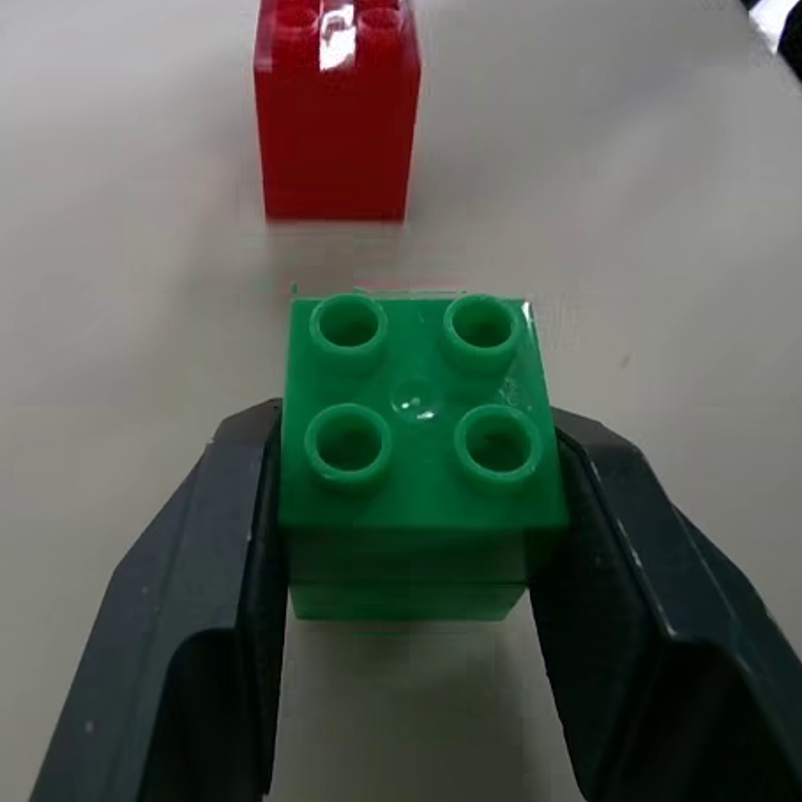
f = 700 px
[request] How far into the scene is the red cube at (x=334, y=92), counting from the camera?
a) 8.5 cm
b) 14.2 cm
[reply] b
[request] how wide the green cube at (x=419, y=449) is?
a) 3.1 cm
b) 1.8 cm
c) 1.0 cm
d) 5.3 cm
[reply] a
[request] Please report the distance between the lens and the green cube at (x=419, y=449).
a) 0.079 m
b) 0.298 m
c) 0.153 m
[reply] a
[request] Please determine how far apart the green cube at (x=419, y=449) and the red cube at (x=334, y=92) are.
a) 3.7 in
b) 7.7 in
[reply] a
